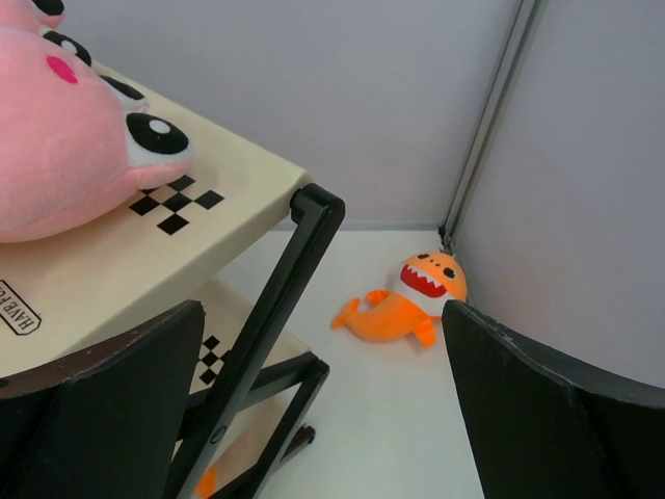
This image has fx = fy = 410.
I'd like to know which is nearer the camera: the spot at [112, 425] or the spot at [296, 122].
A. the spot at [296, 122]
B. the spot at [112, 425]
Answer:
B
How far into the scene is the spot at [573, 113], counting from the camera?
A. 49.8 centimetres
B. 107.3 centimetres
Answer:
A
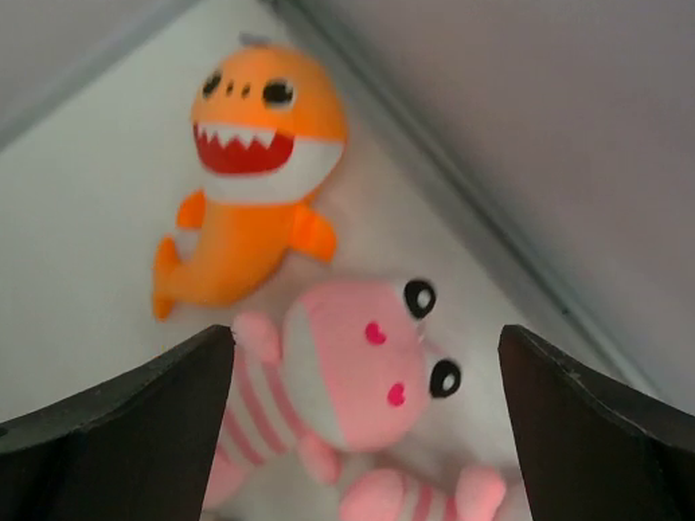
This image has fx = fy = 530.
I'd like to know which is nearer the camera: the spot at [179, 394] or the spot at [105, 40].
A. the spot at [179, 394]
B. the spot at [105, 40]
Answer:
A
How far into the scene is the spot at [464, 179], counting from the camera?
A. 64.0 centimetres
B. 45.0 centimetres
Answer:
B
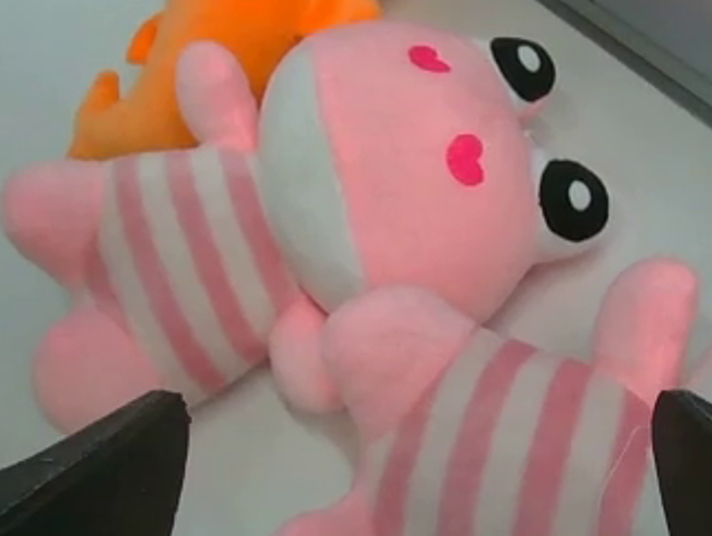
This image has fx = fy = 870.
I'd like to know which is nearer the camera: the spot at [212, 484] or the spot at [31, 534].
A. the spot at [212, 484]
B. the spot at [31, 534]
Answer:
B
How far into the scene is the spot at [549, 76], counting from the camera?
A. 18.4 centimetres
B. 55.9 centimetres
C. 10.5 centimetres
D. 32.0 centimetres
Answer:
D
